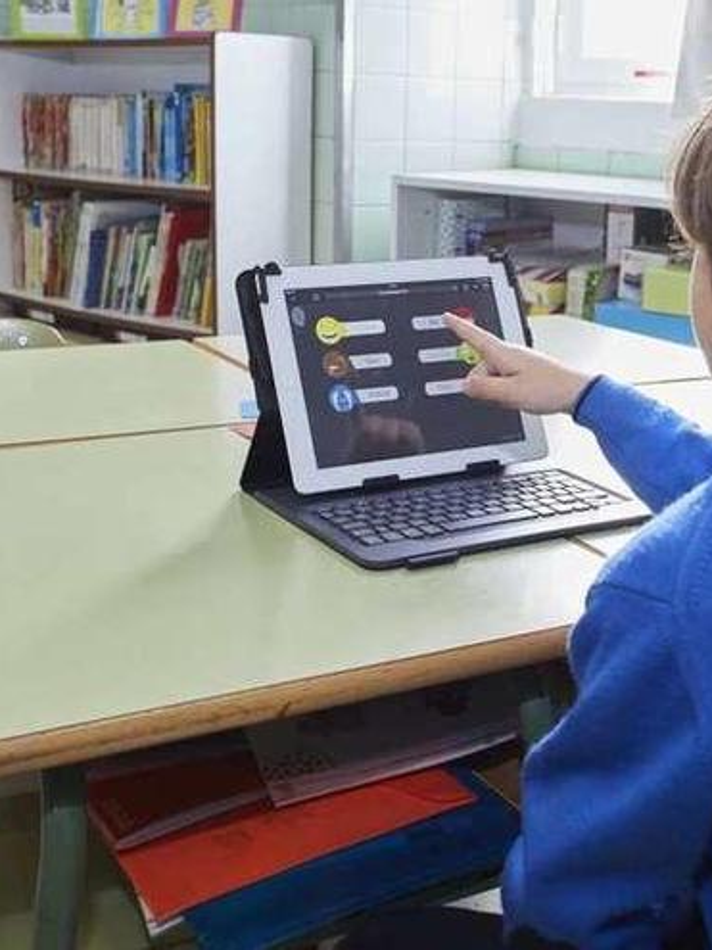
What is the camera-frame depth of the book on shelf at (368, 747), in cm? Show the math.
Opposite edges: (257, 763), (522, 698)
Actual size parallel to the image plane ≈ 25.5 cm
Size in pixels = √((522 − 257)² + (763 − 698)²) = 273 px
Focal length ≈ 1360 px
Distance from the camera = focal length × actual size ÷ size in pixels = 1360 × 25.5 ÷ 273 = 127.0 cm
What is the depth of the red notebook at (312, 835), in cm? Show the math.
Opposite edges: (132, 890), (443, 769)
Actual size parallel to the image plane ≈ 28.0 cm
Size in pixels = √((443 − 132)² + (890 − 769)²) = 334 px
Distance from the camera = focal length × actual size ÷ size in pixels = 1360 × 28.0 ÷ 334 = 114.0 cm
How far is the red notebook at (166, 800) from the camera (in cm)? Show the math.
Opposite edges: (91, 817), (259, 772)
Actual size parallel to the image plane ≈ 15.1 cm
Size in pixels = √((259 − 91)² + (817 − 772)²) = 174 px
Distance from the camera = focal length × actual size ÷ size in pixels = 1360 × 15.1 ÷ 174 = 118.0 cm
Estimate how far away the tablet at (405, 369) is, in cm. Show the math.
Opposite edges: (267, 378), (526, 334)
Actual size parallel to the image plane ≈ 27.7 cm
Size in pixels = √((526 − 267)² + (378 − 334)²) = 263 px
Distance from the camera = focal length × actual size ÷ size in pixels = 1360 × 27.7 ÷ 263 = 143.2 cm
